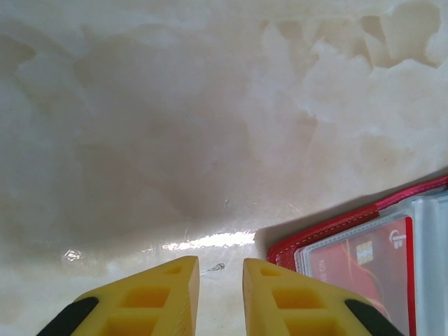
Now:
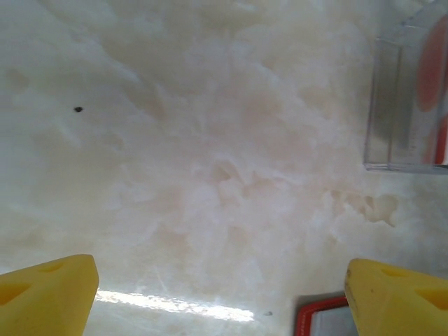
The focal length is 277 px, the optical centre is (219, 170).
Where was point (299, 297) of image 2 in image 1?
[268, 229]
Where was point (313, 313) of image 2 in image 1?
[296, 251]
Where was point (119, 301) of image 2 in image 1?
out of view
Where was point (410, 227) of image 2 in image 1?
out of view
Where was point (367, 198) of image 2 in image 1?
[364, 21]
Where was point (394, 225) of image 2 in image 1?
[436, 63]
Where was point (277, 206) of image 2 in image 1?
[166, 82]
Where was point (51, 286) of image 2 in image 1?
on the gripper
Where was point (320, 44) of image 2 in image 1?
out of view
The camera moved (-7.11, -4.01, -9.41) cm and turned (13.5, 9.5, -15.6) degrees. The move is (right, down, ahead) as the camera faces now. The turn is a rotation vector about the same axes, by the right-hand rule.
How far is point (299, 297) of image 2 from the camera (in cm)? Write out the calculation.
Same point in image 1: (268, 229)
Lens distortion: small
Without the rotation = (268, 229) rotated by (-13.5, -9.5, 15.6) degrees = (196, 306)
Disparity in x = 196 - 299 = -103 px
Pixels from centre = 196 - 219 = -23 px
Depth = (focal length * move right - pixels from centre * move ahead) / disparity = (277 * (-7.11) - (-23) * (-9.41)) / (-103) = (-1969.47 - 216.43) / (-103) = -2185.9 / (-103) = 21.2 cm
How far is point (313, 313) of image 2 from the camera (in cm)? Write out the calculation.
Same point in image 1: (296, 251)
Lens distortion: small
Without the rotation = (296, 251) rotated by (-13.5, -9.5, 15.6) degrees = (219, 338)
Disparity in x = 219 - 313 = -94 px
Pixels from centre = 219 - 219 = 0 px
Depth = (focal length * move right - pixels from centre * move ahead) / disparity = (277 * (-7.11) - 0 * (-9.41)) / (-94) = (-1969.47 - 0) / (-94) = -1969.47 / (-94) = 21.0 cm
